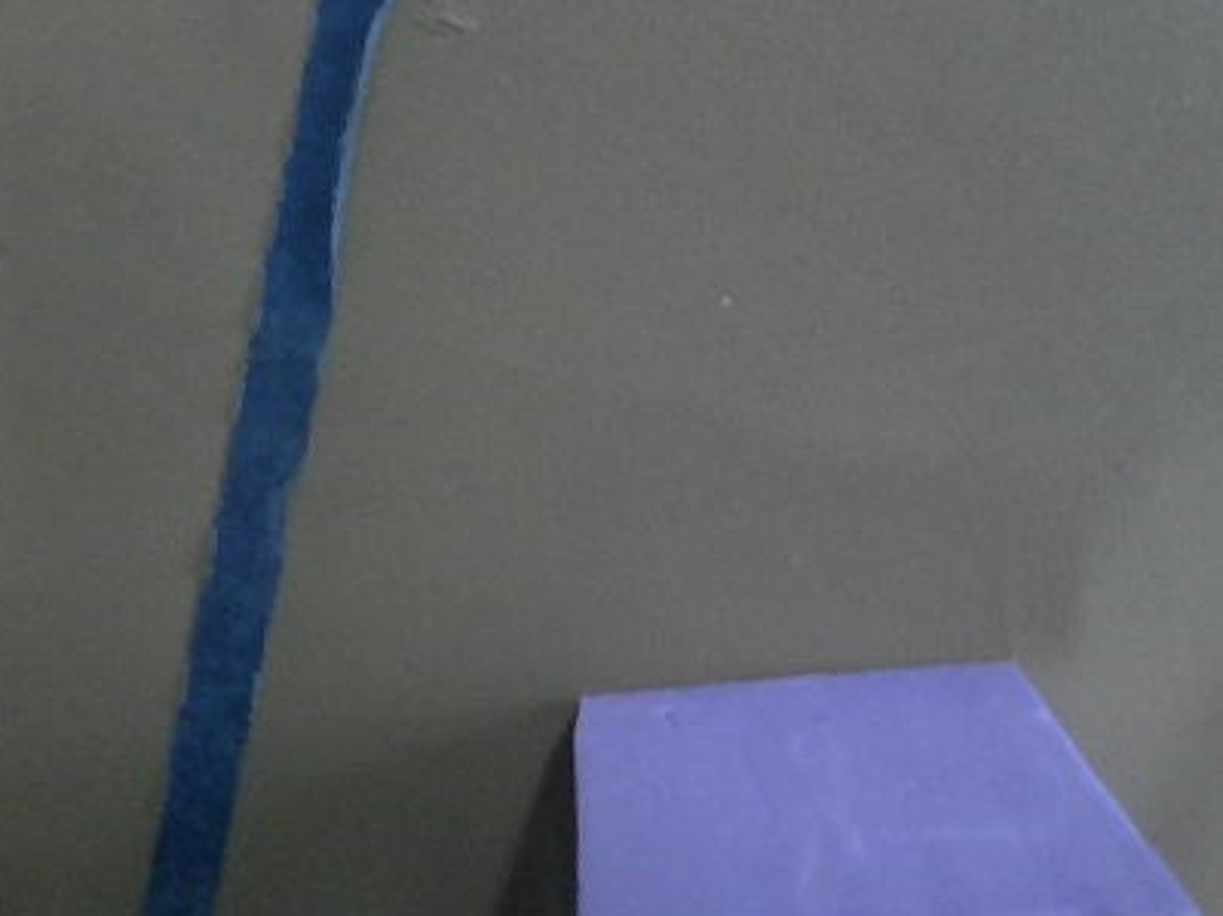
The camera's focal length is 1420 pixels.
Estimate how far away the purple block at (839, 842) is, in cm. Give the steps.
Real size ~ 6.0 cm
Edge pixels: (580, 842), (1144, 842)
Apparent size = 1144 - 580 = 564 px
Depth = focal length * real size / apparent size = 1420 * 6.0 / 564 = 15.1 cm
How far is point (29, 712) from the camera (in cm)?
18.7
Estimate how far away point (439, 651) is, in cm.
19.0
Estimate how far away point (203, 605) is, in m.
0.19
